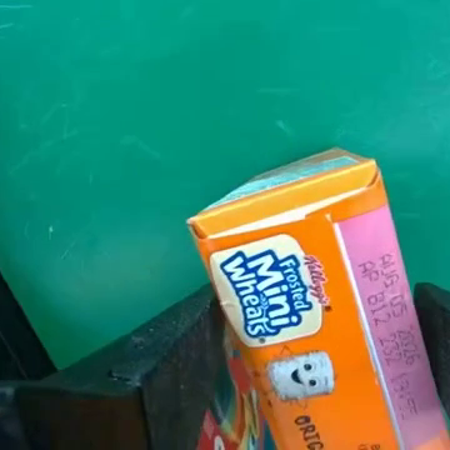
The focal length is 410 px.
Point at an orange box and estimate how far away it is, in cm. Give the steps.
Position in the image: (298, 244)
Opposite edges: (238, 339), (410, 294)
Span in the image = √((410 - 238)² + (339 - 294)²) = 178 px
Real span ≈ 3.8 cm
Depth = focal length × real span / span in the image = 410 × 3.8 / 178 = 8.8 cm
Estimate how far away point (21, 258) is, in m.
0.221
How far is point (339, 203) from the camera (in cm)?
8.1
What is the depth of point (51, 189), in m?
0.211
